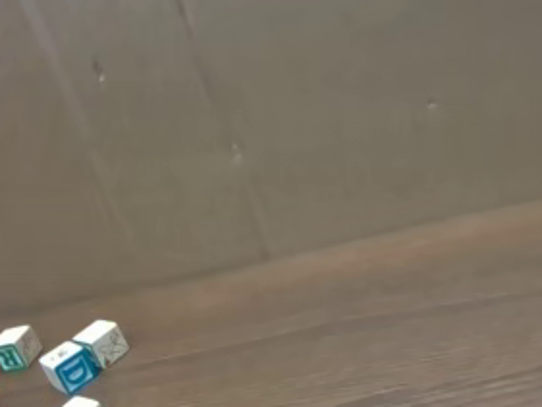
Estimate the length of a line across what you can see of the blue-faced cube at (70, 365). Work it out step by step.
True span ≈ 3.6 cm
Edges: (49, 381), (86, 354)
Span in the image = sqrt((86 - 49)^2 + (381 - 354)^2) = 46 px
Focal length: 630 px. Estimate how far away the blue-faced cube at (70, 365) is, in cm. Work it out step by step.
Distance from the camera = focal length * true span / span in the image = 630 * 3.6 / 46 = 49.3 cm
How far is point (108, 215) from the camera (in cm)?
66.6
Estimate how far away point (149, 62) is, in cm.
58.5
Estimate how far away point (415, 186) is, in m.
0.608
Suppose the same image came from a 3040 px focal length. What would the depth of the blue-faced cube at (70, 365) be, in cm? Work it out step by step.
Distance from the camera = focal length * true span / span in the image = 3040 * 3.6 / 46 = 237.9 cm
